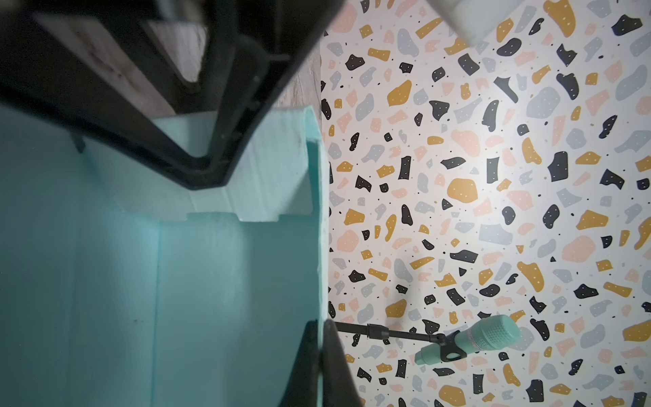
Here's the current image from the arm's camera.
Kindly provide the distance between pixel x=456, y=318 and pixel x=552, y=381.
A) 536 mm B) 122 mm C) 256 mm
C
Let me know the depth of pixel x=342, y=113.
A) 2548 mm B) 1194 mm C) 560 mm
C
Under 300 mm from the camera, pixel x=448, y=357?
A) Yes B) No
B
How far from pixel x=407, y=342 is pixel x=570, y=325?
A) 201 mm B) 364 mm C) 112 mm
B
